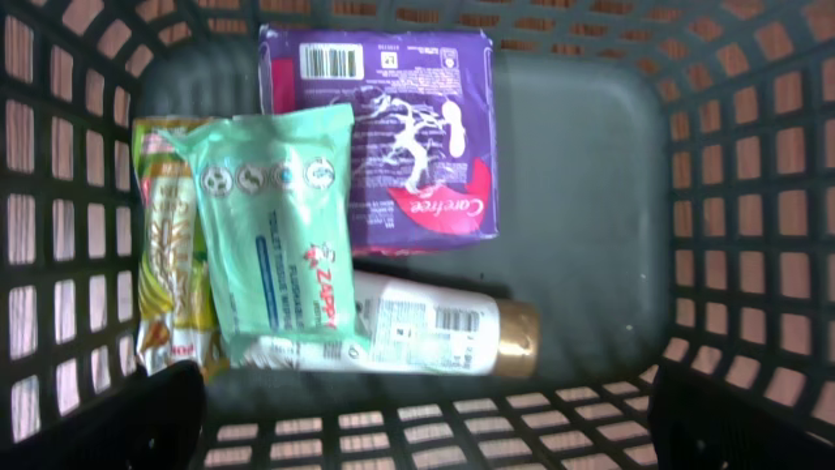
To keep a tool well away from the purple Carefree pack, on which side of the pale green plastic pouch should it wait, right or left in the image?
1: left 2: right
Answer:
1: left
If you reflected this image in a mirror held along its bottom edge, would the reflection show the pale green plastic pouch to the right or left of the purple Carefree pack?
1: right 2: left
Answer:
2: left
